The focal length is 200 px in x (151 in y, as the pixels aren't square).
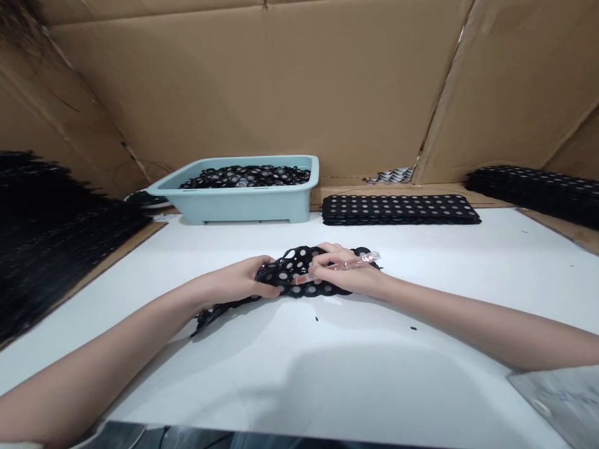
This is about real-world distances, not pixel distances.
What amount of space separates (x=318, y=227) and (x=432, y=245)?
0.703ft

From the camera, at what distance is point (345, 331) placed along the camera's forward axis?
0.22 meters

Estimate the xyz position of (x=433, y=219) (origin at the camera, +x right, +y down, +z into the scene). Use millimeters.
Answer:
(273, -13, 385)

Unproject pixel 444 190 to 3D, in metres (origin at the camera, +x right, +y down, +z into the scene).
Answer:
(0.390, -0.122, 0.508)

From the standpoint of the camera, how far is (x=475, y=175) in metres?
0.48

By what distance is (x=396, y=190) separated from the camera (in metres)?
0.53

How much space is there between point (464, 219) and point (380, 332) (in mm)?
338

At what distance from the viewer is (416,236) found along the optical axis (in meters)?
0.36

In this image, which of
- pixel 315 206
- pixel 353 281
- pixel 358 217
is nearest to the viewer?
pixel 353 281

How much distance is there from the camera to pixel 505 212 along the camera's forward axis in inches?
15.83

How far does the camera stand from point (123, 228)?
42.8cm

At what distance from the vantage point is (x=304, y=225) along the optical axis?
1.398ft

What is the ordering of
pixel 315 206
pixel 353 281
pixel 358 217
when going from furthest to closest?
pixel 315 206 > pixel 358 217 > pixel 353 281

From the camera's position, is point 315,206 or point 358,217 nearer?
point 358,217

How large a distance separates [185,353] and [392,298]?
0.784 feet

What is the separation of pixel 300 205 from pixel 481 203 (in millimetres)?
421

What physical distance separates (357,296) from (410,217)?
0.24 m

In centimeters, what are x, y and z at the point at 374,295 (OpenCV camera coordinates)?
(8.6, 10.7, 21.8)

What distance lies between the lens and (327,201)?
0.46 meters

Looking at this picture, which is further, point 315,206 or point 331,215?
point 315,206

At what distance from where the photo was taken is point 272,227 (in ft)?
1.41

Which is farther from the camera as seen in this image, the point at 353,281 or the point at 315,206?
the point at 315,206

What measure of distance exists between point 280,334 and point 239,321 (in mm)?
56
